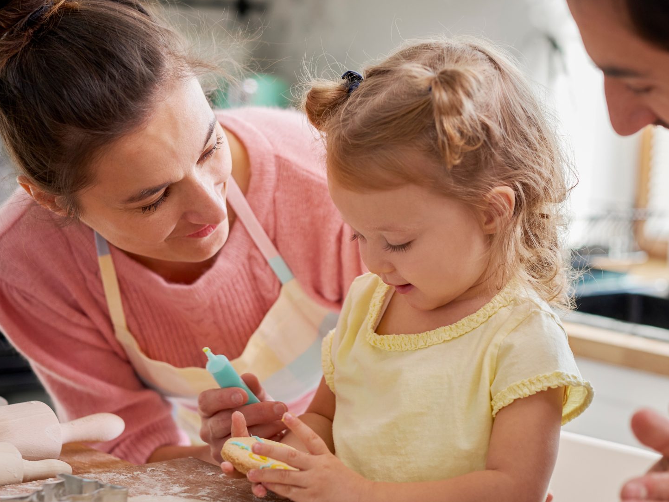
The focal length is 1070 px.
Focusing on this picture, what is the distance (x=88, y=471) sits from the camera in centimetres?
113

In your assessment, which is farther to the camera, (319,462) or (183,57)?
(183,57)

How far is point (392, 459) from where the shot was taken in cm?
113

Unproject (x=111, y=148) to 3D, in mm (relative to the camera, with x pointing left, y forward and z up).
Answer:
(271, 1333, 125)

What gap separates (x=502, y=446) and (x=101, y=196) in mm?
615

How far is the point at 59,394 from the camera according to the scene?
5.25 ft

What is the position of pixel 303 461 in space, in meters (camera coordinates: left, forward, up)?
(0.03, 1.00, -0.19)

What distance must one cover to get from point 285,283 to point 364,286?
27 cm

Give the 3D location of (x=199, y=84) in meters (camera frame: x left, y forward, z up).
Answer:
(0.18, 1.46, 0.22)

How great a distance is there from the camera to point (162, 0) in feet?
11.2

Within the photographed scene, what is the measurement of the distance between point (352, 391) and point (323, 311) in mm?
322

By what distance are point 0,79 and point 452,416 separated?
2.35ft

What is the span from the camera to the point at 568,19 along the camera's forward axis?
296cm

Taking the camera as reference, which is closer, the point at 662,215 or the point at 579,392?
the point at 579,392

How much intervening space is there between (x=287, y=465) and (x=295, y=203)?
60cm

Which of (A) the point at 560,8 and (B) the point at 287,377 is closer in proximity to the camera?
(B) the point at 287,377

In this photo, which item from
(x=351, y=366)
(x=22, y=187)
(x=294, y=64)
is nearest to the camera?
(x=351, y=366)

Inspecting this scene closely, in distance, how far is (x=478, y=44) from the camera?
1.20 metres

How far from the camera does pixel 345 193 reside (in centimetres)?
114

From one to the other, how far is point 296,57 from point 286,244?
218 cm

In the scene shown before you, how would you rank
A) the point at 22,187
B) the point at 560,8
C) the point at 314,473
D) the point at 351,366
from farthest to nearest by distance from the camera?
the point at 560,8 → the point at 22,187 → the point at 351,366 → the point at 314,473

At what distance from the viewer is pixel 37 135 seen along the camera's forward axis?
53.9 inches

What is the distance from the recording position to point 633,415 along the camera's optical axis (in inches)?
31.4
